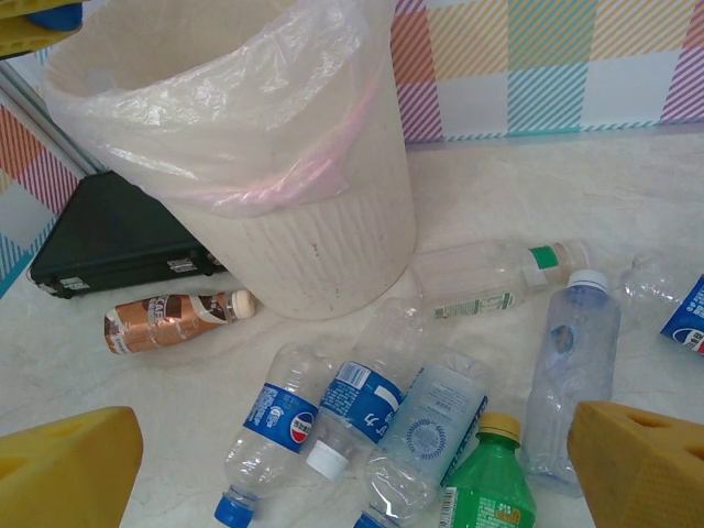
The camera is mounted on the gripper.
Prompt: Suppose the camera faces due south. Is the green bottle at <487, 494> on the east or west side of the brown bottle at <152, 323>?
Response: west

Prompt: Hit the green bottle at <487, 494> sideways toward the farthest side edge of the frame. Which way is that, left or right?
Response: left

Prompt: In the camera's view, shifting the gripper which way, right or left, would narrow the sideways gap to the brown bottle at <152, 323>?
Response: left

